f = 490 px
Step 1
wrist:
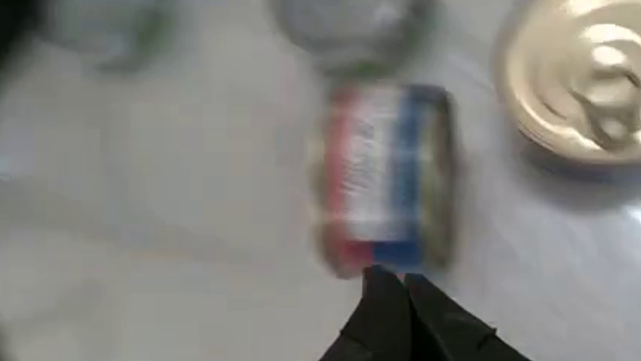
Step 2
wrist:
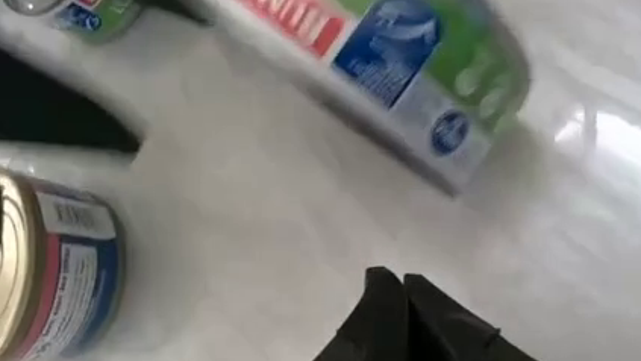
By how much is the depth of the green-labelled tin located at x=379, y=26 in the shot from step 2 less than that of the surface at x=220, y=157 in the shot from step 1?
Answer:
213 mm
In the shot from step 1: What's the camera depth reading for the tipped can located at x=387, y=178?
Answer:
172 mm
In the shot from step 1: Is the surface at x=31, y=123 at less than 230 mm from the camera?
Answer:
No
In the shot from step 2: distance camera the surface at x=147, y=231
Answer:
225 mm
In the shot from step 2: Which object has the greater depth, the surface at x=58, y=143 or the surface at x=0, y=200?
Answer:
The surface at x=0, y=200
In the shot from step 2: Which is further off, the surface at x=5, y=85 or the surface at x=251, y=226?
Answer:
The surface at x=251, y=226
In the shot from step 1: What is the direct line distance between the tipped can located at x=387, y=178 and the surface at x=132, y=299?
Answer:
220 mm
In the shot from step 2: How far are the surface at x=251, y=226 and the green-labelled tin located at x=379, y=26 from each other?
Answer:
110 mm
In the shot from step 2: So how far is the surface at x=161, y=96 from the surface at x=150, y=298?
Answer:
93 mm
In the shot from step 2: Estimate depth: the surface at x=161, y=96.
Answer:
237 mm
